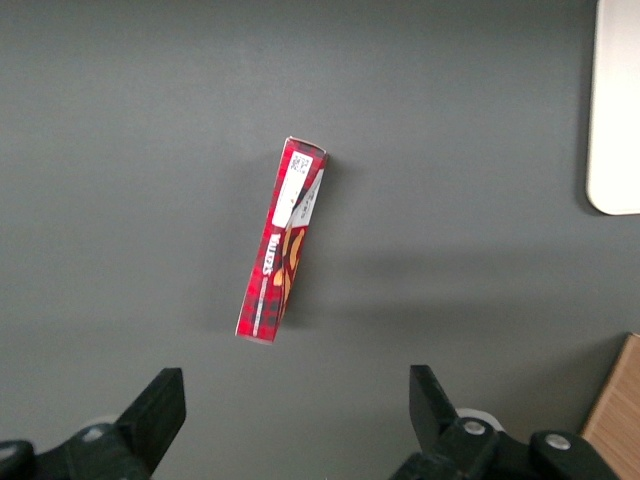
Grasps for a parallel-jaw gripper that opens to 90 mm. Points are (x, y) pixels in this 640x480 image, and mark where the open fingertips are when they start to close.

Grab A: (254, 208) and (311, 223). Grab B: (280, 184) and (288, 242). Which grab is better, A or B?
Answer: A

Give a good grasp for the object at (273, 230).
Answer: [[246, 222], [306, 251]]

